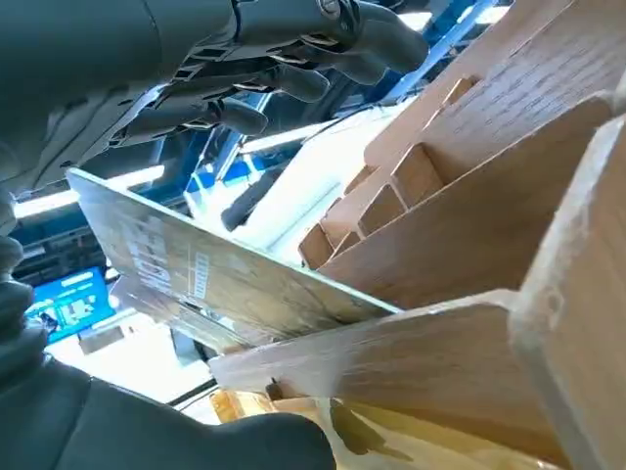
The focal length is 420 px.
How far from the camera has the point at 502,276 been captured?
0.081 meters

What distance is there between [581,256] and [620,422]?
0.015m

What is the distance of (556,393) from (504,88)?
0.126 meters

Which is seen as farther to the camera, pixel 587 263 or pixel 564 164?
pixel 564 164

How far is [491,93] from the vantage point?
0.141 m

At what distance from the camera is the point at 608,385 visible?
0.123 ft

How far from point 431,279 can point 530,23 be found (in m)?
0.130

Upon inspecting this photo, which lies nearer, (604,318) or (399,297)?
(604,318)

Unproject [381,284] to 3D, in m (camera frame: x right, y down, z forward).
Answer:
(0.018, 0.013, 0.111)

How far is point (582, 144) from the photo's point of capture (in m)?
0.061

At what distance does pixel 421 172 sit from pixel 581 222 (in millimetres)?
130

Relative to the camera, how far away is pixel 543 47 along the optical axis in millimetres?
123

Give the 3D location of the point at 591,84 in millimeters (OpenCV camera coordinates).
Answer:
(79, -43, 117)

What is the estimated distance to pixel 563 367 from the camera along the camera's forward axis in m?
0.036

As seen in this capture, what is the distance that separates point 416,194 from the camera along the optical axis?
16.4 centimetres

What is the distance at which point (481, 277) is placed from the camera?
8.5cm
